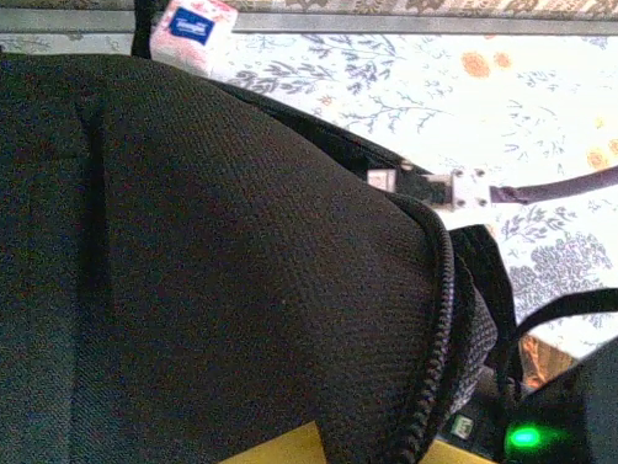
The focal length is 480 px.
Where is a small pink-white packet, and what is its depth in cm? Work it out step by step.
Pixel: (188, 40)
Endpoints: (160, 18), (224, 46)
Size in pixels = √((224 − 160)² + (46 − 18)²) = 70 px
Actual size ≈ 5.6 cm
Depth = focal length × actual size / size in pixels = 480 × 5.6 / 70 = 38.4 cm
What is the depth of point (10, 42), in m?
0.377
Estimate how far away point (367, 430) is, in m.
0.071
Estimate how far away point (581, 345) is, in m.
0.480
